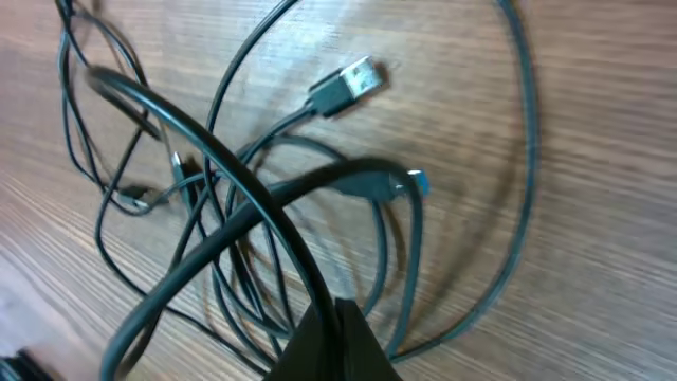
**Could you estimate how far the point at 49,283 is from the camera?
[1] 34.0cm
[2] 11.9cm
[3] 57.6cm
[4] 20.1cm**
1

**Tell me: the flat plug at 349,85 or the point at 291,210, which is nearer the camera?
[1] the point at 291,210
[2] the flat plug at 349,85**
2

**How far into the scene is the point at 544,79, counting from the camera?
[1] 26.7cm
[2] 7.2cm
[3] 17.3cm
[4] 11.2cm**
4

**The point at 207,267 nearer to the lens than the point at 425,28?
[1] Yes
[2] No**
2

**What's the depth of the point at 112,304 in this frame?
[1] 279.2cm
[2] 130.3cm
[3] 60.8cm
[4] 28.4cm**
4

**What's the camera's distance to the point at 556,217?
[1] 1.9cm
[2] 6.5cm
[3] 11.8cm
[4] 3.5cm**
3

